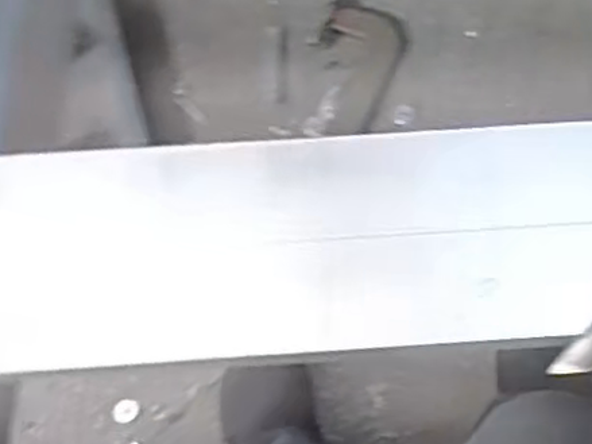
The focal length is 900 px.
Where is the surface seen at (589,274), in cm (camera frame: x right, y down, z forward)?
(15.0, 2.6, 44.3)

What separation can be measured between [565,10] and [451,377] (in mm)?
536

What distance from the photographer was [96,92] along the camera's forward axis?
125.5 centimetres

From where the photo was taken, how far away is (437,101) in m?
1.20

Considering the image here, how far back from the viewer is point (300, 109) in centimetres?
121.5

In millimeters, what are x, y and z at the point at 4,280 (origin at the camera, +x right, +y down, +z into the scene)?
(-153, 33, 521)

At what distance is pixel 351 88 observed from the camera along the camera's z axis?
1.21 m

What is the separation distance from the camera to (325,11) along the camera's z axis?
1.28m

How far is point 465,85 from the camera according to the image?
1.20 m

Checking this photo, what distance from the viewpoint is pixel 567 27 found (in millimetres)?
1199

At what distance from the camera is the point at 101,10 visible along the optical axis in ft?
4.33

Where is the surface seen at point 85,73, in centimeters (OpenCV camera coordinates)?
(-26.5, -19.0, 126.8)

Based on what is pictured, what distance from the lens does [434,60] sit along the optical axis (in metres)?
1.21

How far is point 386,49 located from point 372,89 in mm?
60
